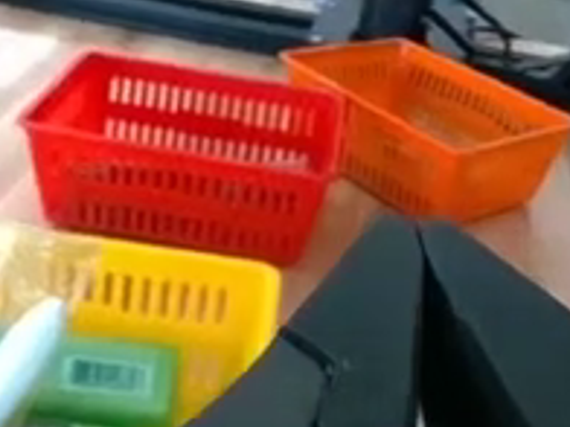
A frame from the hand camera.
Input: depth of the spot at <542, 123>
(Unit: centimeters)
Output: 55.7
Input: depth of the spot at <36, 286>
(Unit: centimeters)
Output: 26.9
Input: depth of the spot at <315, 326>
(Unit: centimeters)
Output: 7.8
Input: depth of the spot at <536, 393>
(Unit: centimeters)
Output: 6.7
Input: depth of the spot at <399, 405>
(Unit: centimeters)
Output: 6.7
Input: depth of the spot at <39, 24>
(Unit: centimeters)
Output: 74.5
